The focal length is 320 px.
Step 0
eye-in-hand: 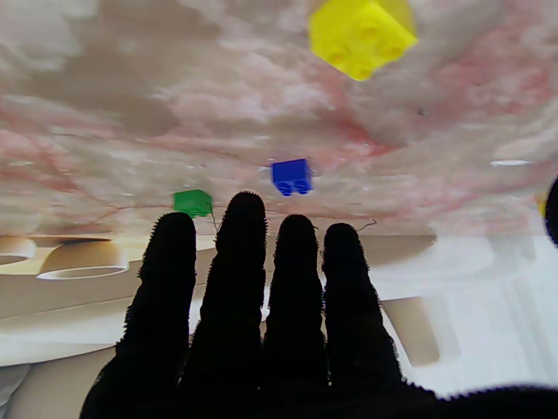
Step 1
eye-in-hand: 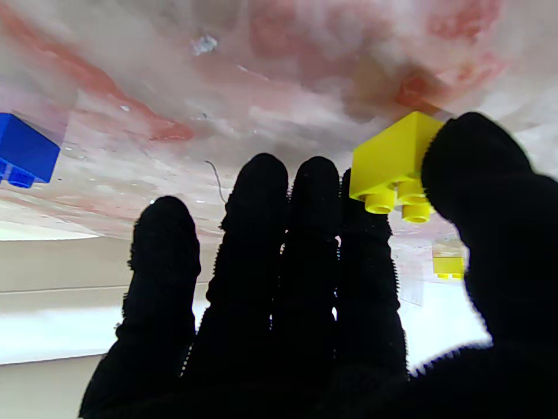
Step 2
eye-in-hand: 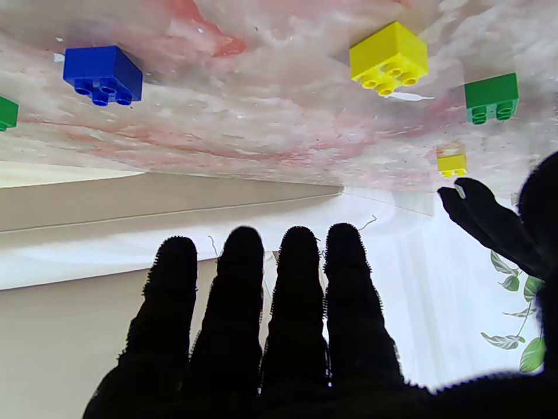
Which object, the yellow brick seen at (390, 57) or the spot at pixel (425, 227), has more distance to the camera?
The spot at pixel (425, 227).
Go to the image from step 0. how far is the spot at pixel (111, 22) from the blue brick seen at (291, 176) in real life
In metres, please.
About 0.170 m.
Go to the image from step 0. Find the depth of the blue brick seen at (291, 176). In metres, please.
About 0.281 m.
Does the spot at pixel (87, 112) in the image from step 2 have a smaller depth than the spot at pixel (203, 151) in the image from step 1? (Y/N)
N.
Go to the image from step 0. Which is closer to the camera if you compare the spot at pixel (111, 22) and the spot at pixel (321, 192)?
The spot at pixel (111, 22).
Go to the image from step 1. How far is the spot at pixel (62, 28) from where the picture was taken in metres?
About 0.088 m.
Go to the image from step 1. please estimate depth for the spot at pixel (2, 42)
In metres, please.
About 0.096 m.
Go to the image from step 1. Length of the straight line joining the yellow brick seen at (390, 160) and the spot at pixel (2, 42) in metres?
About 0.121 m.
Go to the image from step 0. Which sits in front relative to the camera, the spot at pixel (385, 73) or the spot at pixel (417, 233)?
The spot at pixel (385, 73).
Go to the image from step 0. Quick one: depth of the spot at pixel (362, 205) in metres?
About 0.417 m.
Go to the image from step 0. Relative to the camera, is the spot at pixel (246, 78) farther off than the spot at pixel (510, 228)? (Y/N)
N.
